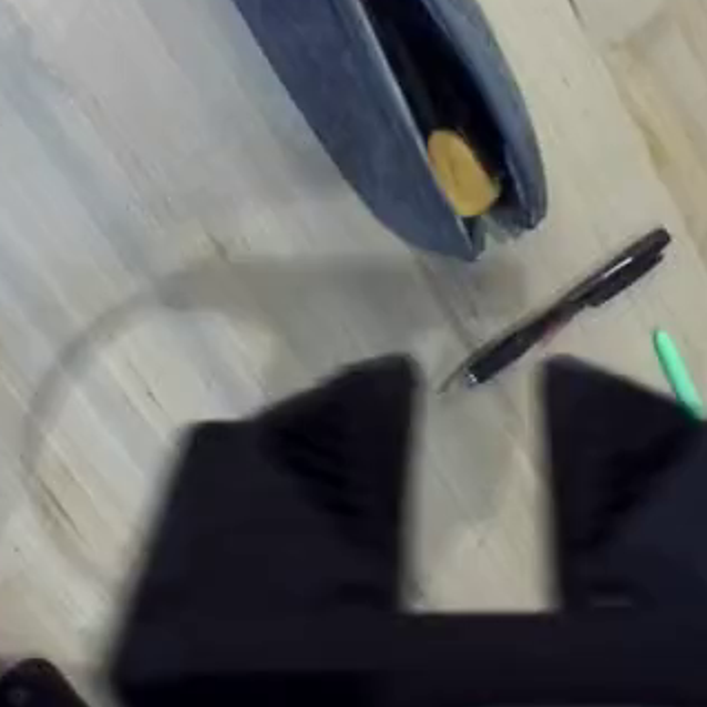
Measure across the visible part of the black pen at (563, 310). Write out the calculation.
True size ≈ 13.3 cm
Endpoints: (459, 382), (669, 238)
Size in the image = √((669 − 459)² + (382 − 238)²) = 255 px
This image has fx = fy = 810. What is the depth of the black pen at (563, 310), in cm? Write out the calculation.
Depth = focal length × true size / size in the image = 810 × 13.3 / 255 = 42.2 cm
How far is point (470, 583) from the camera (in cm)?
42.9
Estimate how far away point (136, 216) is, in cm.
36.7
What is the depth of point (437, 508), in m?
0.420
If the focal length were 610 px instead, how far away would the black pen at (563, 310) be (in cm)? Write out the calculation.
Depth = focal length × true size / size in the image = 610 × 13.3 / 255 = 31.8 cm
